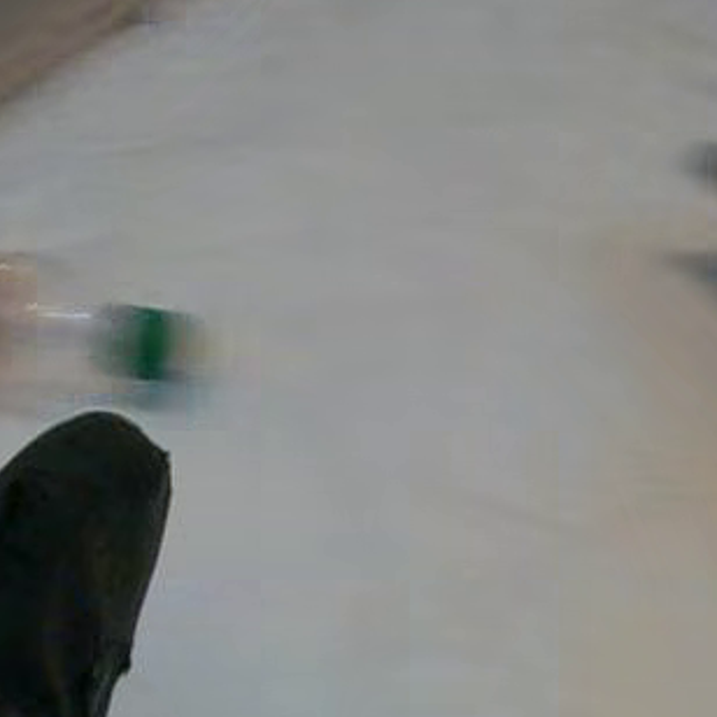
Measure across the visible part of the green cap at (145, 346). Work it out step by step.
True span ≈ 2.8 cm
Edge pixels: (141, 378), (151, 308)
Span in pixels = √((151 - 141)² + (378 - 308)²) = 71 px
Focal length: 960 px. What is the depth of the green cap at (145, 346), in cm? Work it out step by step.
Depth = focal length × true span / span in pixels = 960 × 2.8 / 71 = 37.9 cm
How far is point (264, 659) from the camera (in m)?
0.311
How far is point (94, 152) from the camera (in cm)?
56.6
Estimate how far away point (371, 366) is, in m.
0.414
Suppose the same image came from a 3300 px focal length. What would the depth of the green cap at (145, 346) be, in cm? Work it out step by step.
Depth = focal length × true span / span in pixels = 3300 × 2.8 / 71 = 130.1 cm
